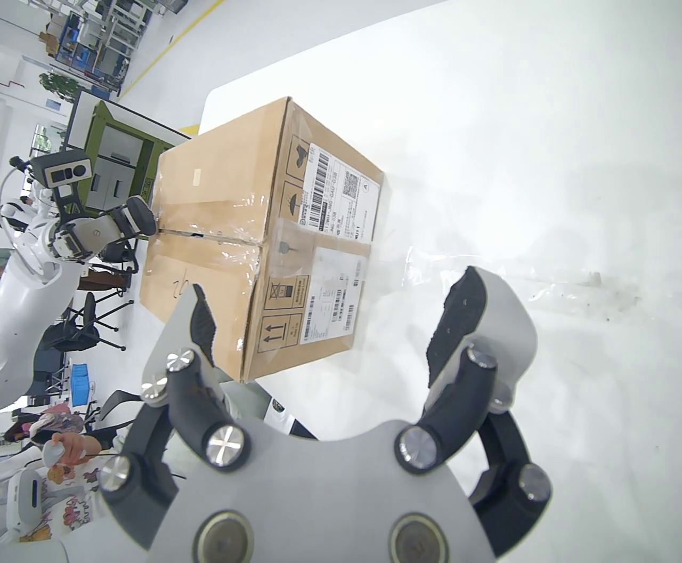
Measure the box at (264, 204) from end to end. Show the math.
Actual span ≈ 23.0 cm
Endpoints: (233, 378), (283, 99)
Apparent span = √((283 - 233)² + (378 - 99)²) = 283 px
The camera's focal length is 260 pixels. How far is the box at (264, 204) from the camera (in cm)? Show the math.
Distance = focal length × actual span / apparent span = 260 × 23.0 / 283 = 21.1 cm
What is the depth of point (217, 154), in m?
0.261
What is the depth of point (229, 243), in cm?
23.8
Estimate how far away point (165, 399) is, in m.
0.072
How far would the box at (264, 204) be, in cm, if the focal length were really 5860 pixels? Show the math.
Distance = focal length × actual span / apparent span = 5860 × 23.0 / 283 = 476.3 cm
